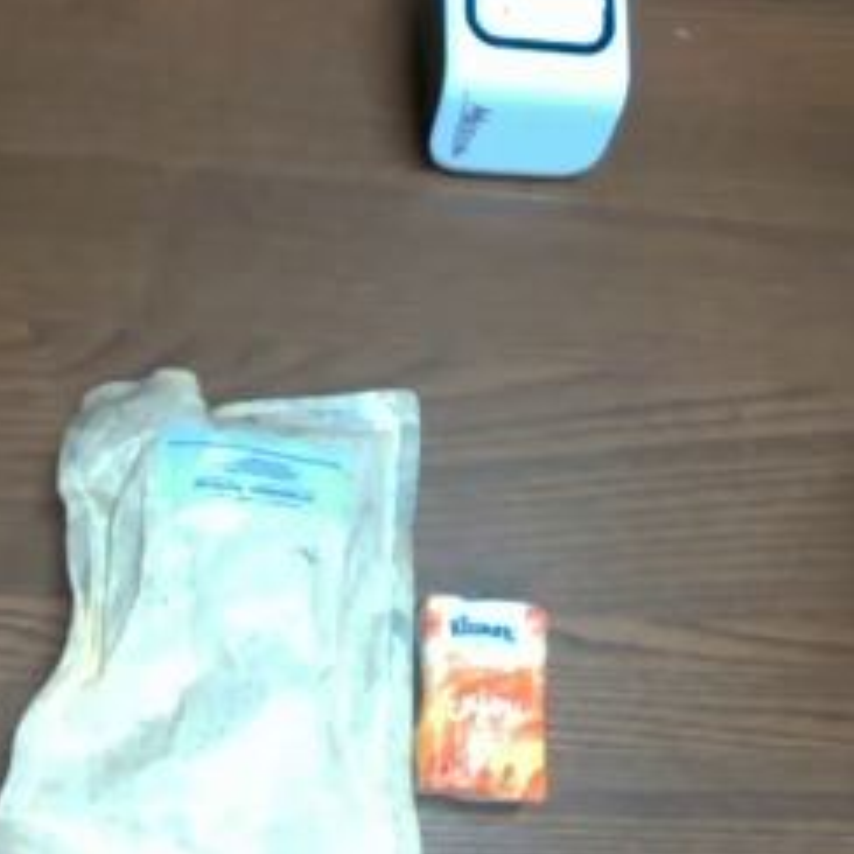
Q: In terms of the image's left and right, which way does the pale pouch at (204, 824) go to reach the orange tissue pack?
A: Right.
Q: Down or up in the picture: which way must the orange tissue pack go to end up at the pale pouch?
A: Down.
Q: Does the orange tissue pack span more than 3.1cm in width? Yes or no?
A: Yes.
